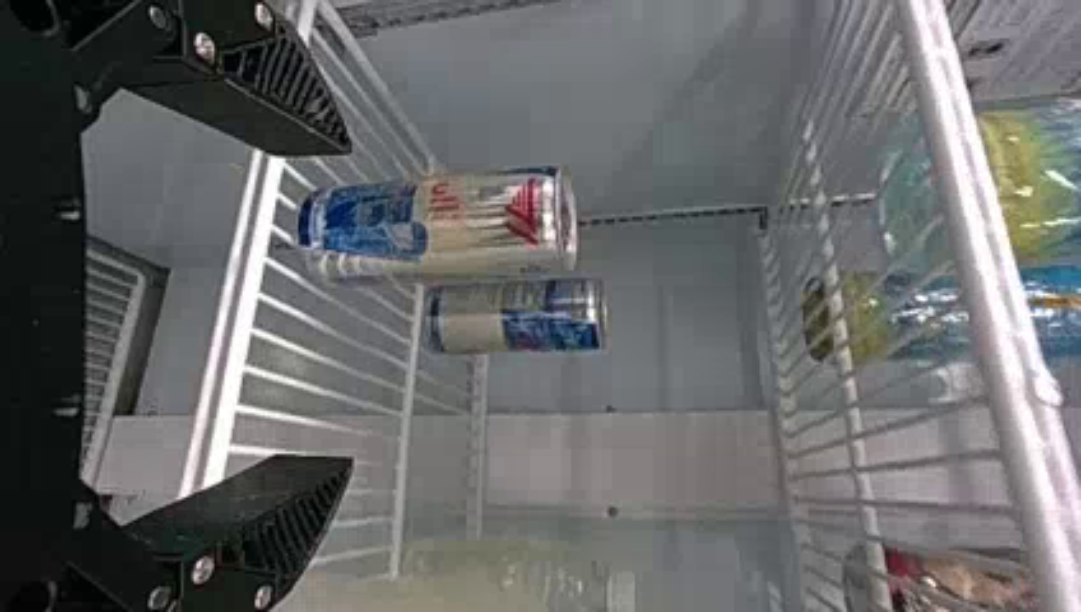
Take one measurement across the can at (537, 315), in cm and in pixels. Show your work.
Physical span ≈ 13.0 cm
Opposite edges: (426, 318), (604, 314)
Span in pixels = sqrt((604 - 426)^2 + (318 - 314)^2) = 178 px
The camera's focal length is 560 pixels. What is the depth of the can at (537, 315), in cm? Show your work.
Distance from the camera = focal length * physical span / span in pixels = 560 * 13.0 / 178 = 40.9 cm
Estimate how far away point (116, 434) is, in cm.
62.5
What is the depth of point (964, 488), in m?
0.444
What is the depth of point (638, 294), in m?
0.571
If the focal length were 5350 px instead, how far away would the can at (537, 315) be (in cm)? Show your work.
Distance from the camera = focal length * physical span / span in pixels = 5350 * 13.0 / 178 = 390.7 cm
